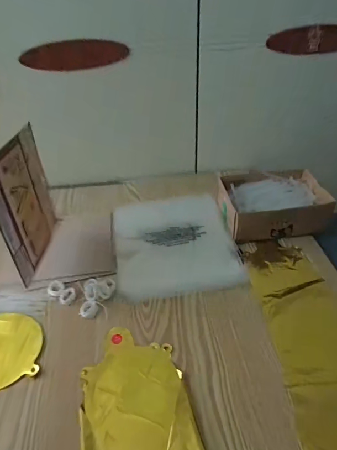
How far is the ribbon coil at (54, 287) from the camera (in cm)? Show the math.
Edges: (47, 288), (64, 288)
Real span ≈ 2.9 cm
Apparent span = 64 − 47 = 17 px
Focal length ≈ 320 px
Distance = focal length × real span ÷ apparent span = 320 × 2.9 ÷ 17 = 54.6 cm
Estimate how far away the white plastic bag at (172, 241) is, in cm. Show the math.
Edges: (116, 286), (245, 268)
Real span ≈ 23.9 cm
Apparent span = √((245 − 116)² + (286 − 268)²) = 130 px
Distance = focal length × real span ÷ apparent span = 320 × 23.9 ÷ 130 = 58.8 cm
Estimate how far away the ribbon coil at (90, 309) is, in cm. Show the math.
Edges: (79, 309), (98, 309)
Real span ≈ 2.9 cm
Apparent span = 98 − 79 = 19 px
Distance = focal length × real span ÷ apparent span = 320 × 2.9 ÷ 19 = 48.8 cm
